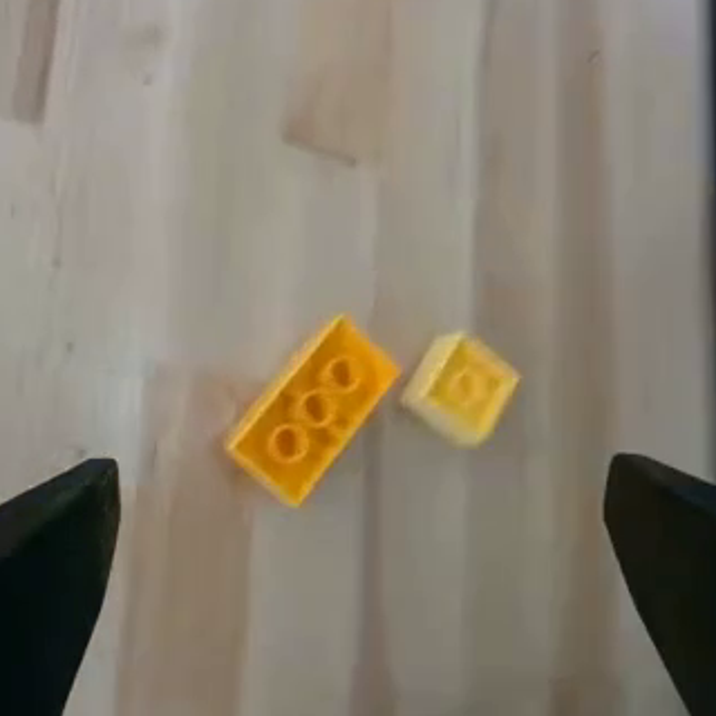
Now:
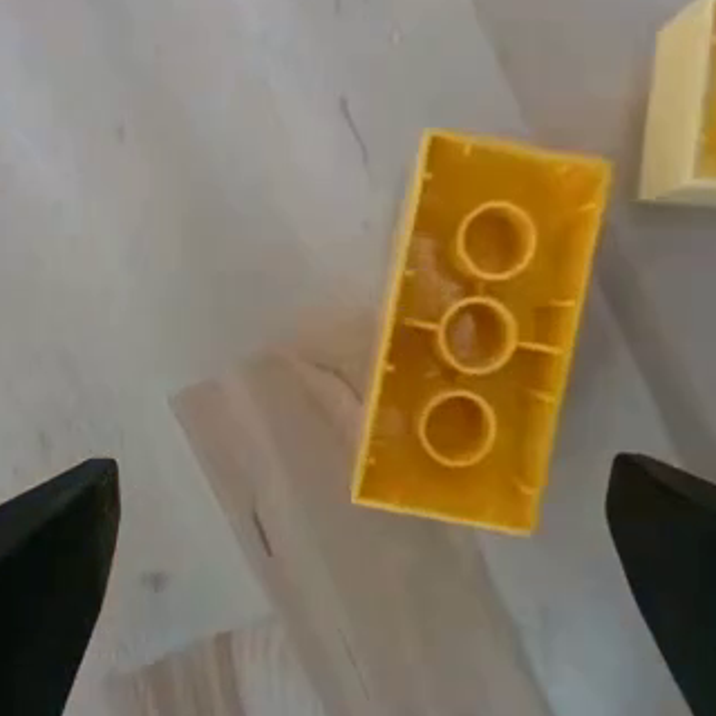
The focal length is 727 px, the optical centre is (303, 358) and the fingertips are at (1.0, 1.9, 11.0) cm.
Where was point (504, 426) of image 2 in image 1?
[308, 454]
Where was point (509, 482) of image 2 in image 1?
[299, 479]
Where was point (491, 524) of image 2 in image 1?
[281, 493]
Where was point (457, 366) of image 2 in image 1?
[303, 416]
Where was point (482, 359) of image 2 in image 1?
[315, 419]
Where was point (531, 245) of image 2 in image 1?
[356, 383]
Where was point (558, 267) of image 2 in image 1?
[360, 401]
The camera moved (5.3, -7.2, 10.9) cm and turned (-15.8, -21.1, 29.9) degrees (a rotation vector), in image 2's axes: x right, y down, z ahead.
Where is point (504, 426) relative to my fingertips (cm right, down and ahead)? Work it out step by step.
Same point in image 1: (308, 454)
Lens distortion: small
Corrected for the turn = (308, 454) rotated by (15.8, 21.1, -29.9) degrees = (577, 168)
Shift in y = 168 - 426 = -258 px
Pixels from centre = 168 - 358 = -190 px
Depth = (focal length * move down - pixels from centre * move ahead) / shift = (727 * (-7.2) - (-190) * 10.9) / (-258) = (-5234.4 - (-2071)) / (-258) = -3163.4 / (-258) = 12.3 cm
Right of the camera = (x - centre x) * depth / focal length = (504 - 303) * 12.3 / 727 = 3.4 cm
Down from the camera = (y - centre y) * depth / focal length = (426 - 358) * 12.3 / 727 = 1.2 cm
From the fingertips = (right, down, depth) - fingertips = (3.4, 1.2, 12.3) - (1.0, 1.9, 11.0) = (2.4, -0.7, 1.3) cm
Between the fingers? maybe
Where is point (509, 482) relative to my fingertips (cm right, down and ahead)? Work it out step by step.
Same point in image 1: (299, 479)
Lens distortion: small
Corrected for the turn = (299, 479) rotated by (15.8, 21.1, -29.9) degrees = (580, 197)
Shift in y = 197 - 482 = -285 px
Pixels from centre = 197 - 358 = -161 px
Depth = (focal length * move down - pixels from centre * move ahead) / shift = (727 * (-7.2) - (-161) * 10.9) / (-285) = (-5234.4 - (-1754.9)) / (-285) = -3479.5 / (-285) = 12.2 cm
Right of the camera = (x - centre x) * depth / focal length = (509 - 303) * 12.2 / 727 = 3.5 cm
Down from the camera = (y - centre y) * depth / focal length = (482 - 358) * 12.2 / 727 = 2.1 cm
From the fingertips = (right, down, depth) - fingertips = (3.5, 2.1, 12.2) - (1.0, 1.9, 11.0) = (2.5, 0.2, 1.2) cm
Between the fingers? maybe
